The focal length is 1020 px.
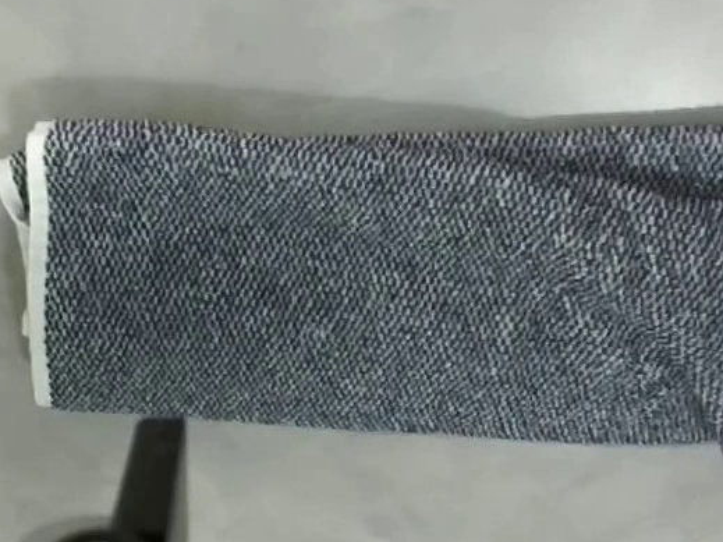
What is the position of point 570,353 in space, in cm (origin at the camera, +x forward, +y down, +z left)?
(42.1, 3.4, -8.4)

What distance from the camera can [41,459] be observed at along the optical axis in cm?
49.5

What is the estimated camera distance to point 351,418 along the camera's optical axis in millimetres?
448

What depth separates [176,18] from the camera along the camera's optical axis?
1.305ft

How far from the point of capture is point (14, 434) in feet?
1.601

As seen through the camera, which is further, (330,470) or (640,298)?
(330,470)

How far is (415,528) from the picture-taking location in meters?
0.509

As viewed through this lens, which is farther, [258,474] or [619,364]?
[258,474]

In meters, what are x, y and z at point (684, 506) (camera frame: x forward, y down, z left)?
(0.497, 0.113, -0.154)

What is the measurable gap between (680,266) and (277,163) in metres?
0.154

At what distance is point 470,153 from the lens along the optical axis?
1.330ft

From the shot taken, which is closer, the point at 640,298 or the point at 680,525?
the point at 640,298

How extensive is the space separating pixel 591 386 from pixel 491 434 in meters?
0.051

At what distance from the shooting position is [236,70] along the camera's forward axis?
1.333 feet

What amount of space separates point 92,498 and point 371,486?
143 mm

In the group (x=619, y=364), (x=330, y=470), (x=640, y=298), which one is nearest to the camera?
(x=640, y=298)

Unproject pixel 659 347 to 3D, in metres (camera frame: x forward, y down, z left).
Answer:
(0.409, 0.031, -0.116)

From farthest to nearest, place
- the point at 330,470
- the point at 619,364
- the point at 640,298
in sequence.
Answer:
the point at 330,470 > the point at 619,364 > the point at 640,298

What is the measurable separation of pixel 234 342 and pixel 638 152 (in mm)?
175

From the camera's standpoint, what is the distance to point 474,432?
0.451 meters

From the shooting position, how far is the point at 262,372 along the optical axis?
430 millimetres

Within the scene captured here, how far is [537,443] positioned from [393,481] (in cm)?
7.1

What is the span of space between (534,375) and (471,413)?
3.3cm
